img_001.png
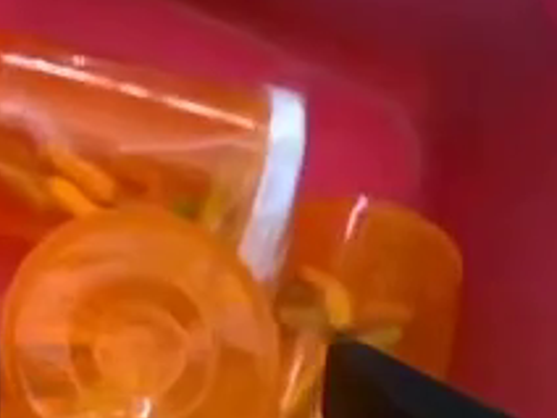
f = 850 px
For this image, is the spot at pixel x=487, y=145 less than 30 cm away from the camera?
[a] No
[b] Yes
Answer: [b]
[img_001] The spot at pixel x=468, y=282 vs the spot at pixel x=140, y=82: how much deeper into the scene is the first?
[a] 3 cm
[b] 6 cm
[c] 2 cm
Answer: [a]
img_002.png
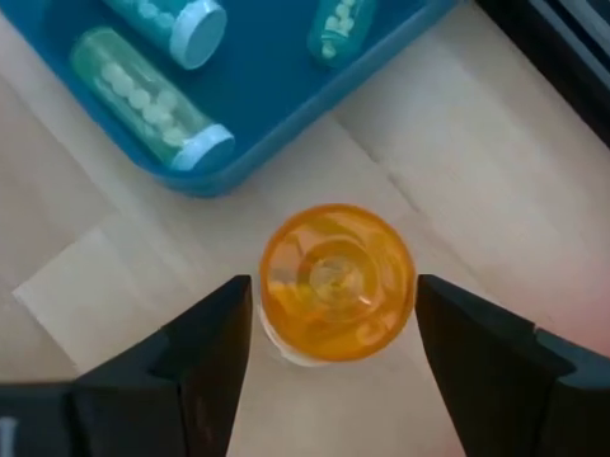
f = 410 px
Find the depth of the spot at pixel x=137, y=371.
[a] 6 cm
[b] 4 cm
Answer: [a]
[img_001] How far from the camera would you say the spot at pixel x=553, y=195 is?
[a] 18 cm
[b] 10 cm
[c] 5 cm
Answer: [a]
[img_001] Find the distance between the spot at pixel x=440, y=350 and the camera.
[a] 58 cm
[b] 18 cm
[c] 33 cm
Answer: [b]
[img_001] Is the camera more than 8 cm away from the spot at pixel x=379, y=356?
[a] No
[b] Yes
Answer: [b]
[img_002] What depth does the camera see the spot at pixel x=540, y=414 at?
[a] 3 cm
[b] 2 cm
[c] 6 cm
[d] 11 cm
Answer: [c]
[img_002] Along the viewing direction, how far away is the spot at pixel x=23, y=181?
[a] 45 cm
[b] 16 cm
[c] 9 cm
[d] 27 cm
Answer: [b]
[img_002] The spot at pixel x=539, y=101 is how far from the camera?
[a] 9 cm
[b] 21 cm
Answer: [b]
